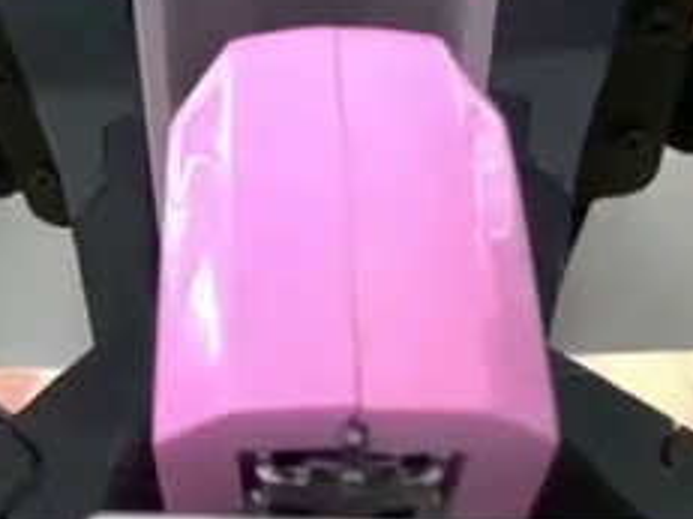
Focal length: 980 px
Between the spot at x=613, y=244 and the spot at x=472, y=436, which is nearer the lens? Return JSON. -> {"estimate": "spot at x=472, y=436"}
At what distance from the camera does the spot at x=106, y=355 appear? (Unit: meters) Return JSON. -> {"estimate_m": 0.088}
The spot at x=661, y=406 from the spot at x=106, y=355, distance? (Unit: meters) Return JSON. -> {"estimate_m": 0.564}
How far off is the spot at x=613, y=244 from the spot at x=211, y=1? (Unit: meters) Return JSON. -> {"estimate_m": 2.503}
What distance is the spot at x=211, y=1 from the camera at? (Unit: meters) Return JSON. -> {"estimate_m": 0.092}
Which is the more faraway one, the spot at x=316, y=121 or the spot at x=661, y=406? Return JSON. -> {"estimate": "spot at x=661, y=406"}
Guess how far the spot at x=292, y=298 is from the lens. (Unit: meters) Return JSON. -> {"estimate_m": 0.069}
